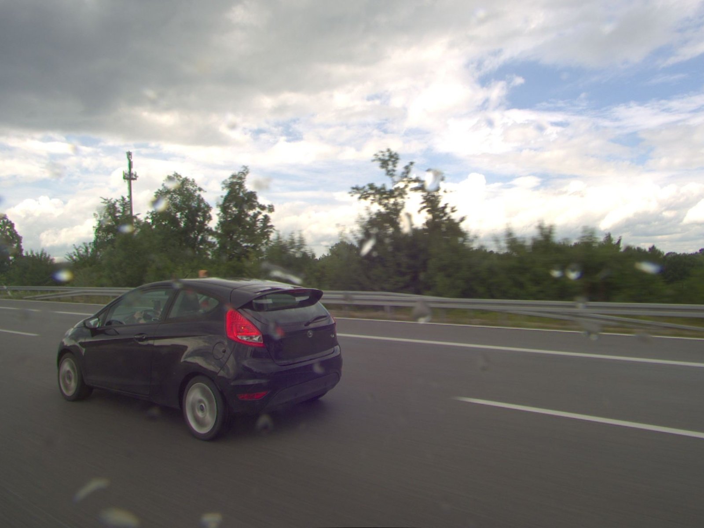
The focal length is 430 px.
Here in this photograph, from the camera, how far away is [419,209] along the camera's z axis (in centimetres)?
2818

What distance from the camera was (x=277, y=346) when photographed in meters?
3.39

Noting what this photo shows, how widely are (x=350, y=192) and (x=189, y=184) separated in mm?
30045

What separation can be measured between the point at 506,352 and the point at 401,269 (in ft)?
43.2

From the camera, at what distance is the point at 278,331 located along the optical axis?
3.51 m

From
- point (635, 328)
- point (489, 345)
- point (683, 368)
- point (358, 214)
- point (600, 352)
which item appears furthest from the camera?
point (358, 214)

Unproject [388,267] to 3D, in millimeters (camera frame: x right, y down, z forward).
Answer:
(1743, 178, 20539)

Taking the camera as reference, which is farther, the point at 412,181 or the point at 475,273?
the point at 412,181

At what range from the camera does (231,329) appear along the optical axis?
3893 mm

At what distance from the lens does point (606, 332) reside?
38.7 ft

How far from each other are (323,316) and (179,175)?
173 feet

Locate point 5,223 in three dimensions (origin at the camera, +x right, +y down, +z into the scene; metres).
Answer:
(-56.28, -6.29, 72.41)

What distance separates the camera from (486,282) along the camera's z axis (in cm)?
1980

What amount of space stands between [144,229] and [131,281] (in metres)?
4.23

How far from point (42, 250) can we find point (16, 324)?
1605 inches

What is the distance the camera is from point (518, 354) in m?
8.09

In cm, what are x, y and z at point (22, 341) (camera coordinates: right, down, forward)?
(-757, 172, 1017)

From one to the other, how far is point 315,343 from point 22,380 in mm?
5437

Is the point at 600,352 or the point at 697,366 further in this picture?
the point at 600,352

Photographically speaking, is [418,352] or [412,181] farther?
[412,181]

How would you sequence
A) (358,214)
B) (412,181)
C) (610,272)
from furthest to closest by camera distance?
1. (412,181)
2. (358,214)
3. (610,272)

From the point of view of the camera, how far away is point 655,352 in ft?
26.6

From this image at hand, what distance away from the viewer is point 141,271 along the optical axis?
34752mm
